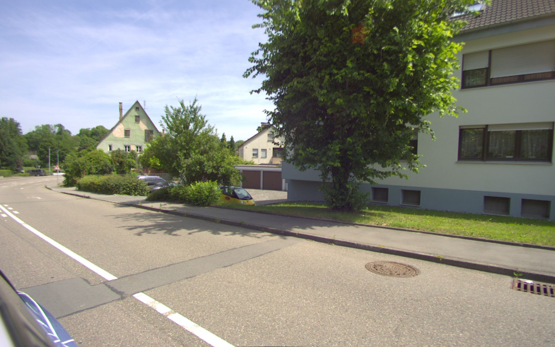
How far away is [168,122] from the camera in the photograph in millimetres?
13779

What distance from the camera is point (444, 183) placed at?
11.3m

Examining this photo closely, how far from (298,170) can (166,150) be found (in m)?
6.44

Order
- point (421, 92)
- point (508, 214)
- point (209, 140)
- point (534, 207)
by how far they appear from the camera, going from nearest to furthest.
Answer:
1. point (421, 92)
2. point (508, 214)
3. point (534, 207)
4. point (209, 140)

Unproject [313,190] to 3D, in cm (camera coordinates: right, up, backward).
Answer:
(208, -90, -1499)

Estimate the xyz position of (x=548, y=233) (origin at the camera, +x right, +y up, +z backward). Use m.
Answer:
(5.13, -1.11, -5.38)

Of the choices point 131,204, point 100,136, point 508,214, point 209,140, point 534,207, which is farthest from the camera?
point 100,136

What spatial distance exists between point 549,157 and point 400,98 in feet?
20.3

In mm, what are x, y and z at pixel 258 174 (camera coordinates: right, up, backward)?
(-1653, -211, -32099)

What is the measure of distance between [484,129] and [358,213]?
705 cm

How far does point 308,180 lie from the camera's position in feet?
49.7

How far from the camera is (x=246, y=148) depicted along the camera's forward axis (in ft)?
161

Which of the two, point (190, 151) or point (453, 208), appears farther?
point (190, 151)

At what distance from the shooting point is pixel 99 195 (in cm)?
1714

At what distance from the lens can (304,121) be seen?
31.0ft

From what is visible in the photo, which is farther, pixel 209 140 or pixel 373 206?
pixel 209 140

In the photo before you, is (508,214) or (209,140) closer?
(508,214)

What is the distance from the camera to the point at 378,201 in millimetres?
12028

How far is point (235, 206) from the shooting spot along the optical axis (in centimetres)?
1037

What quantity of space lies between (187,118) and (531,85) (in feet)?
43.2

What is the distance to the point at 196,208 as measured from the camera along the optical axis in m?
9.96

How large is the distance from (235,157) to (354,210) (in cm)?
810

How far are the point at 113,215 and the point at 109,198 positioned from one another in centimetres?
685
